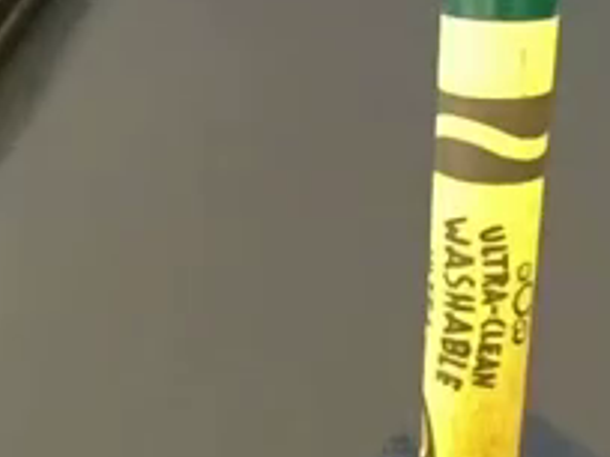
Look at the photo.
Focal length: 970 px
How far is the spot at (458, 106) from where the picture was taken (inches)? 3.0in
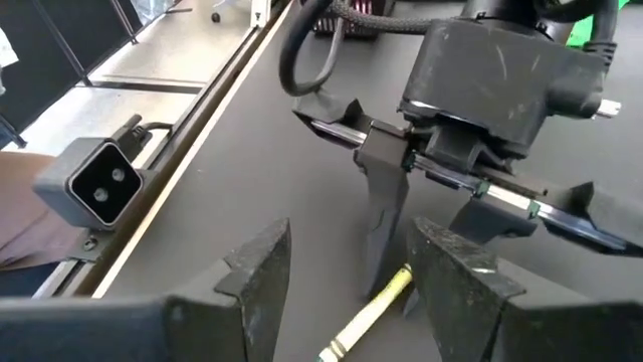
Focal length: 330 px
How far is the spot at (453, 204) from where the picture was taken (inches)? 8.8in
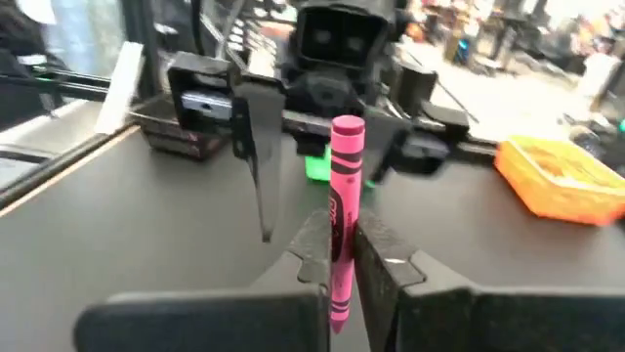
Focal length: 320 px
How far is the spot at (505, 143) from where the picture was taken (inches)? 18.9in
